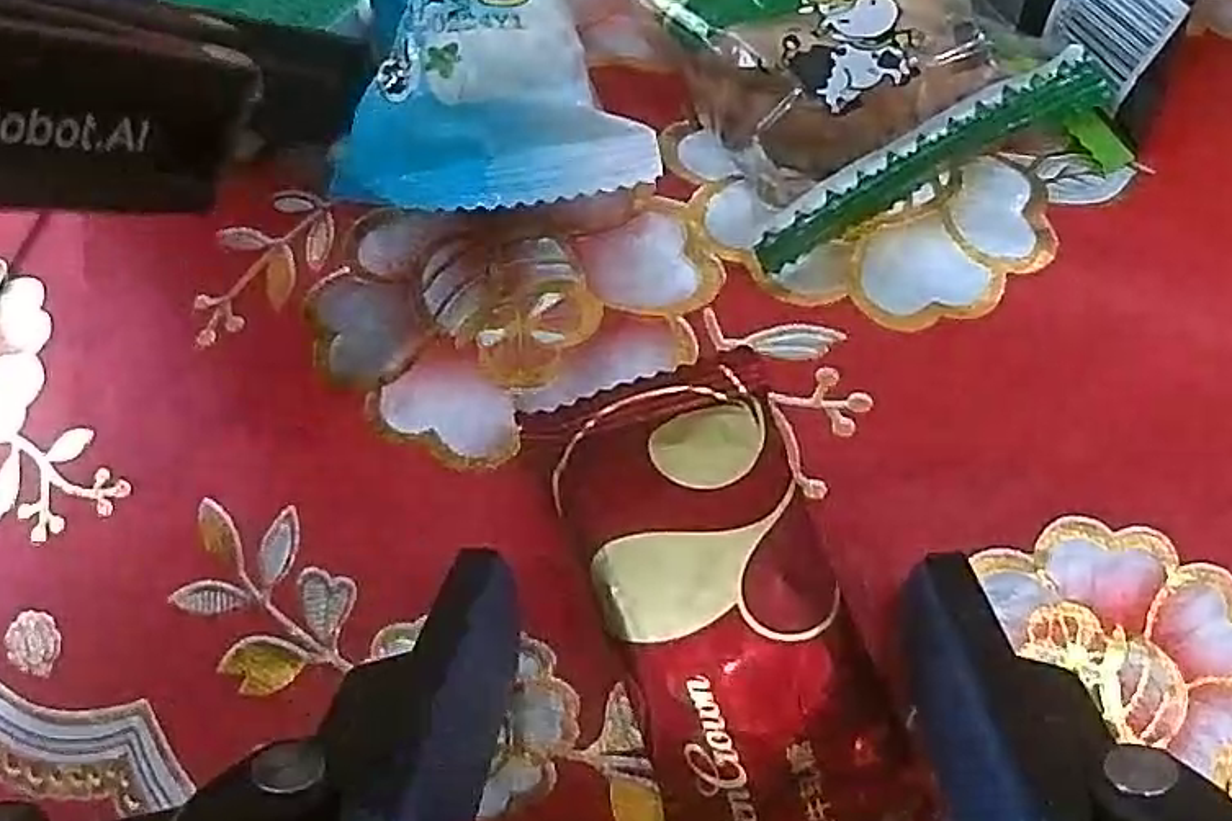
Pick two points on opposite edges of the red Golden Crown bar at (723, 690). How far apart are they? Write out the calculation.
Actual span ≈ 2.8 cm
Edges: (640, 717), (864, 646)
Apparent span = √((864 − 640)² + (717 − 646)²) = 235 px
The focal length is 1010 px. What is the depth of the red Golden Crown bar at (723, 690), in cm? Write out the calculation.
Distance = focal length × actual span ÷ apparent span = 1010 × 2.8 ÷ 235 = 12.0 cm
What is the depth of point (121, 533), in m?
0.14
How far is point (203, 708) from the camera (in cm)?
12.5
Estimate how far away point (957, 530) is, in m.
0.13
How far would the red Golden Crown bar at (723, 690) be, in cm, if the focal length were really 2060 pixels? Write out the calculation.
Distance = focal length × actual span ÷ apparent span = 2060 × 2.8 ÷ 235 = 24.5 cm
